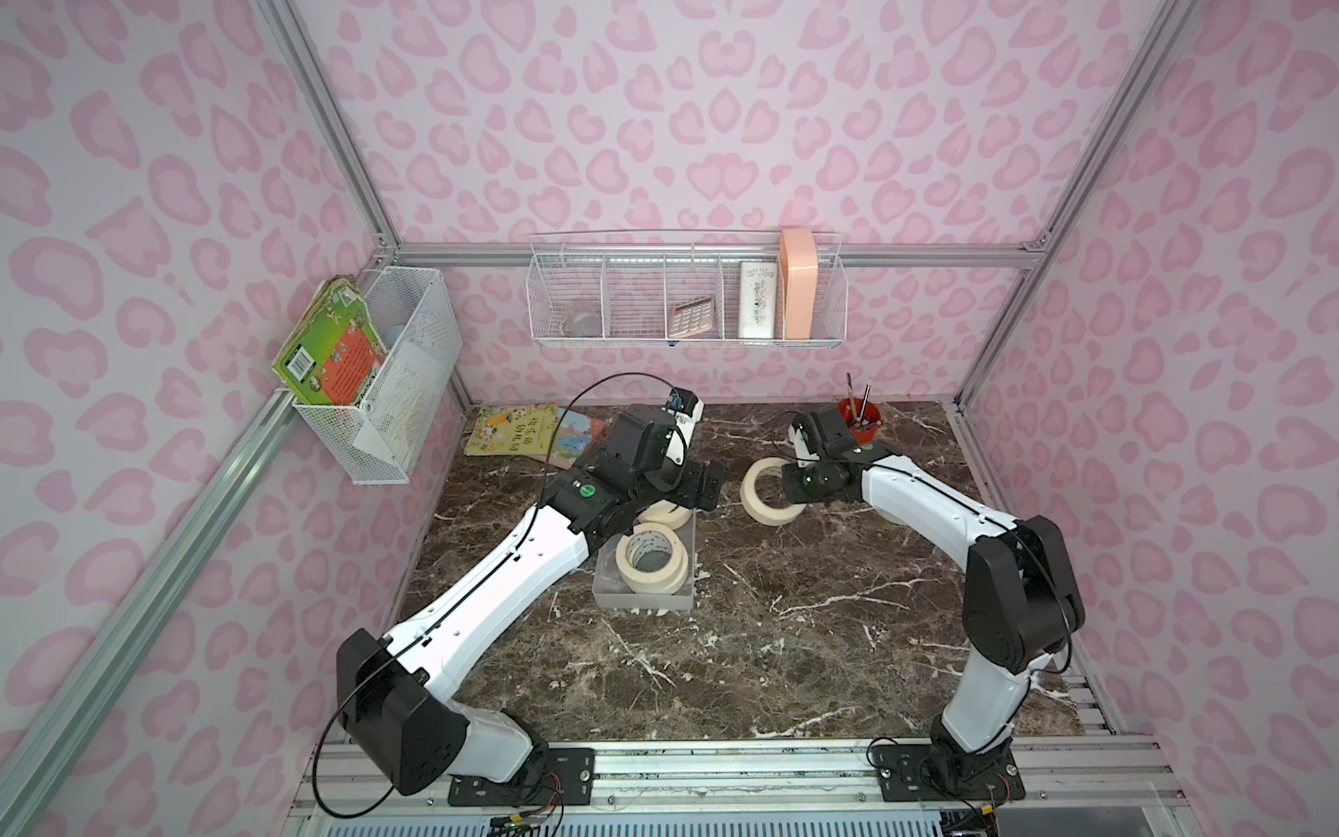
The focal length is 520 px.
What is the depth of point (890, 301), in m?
1.08
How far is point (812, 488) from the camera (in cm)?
80.9
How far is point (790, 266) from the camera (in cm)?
82.7
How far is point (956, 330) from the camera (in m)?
1.14
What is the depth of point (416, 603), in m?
0.93
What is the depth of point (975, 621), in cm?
51.8
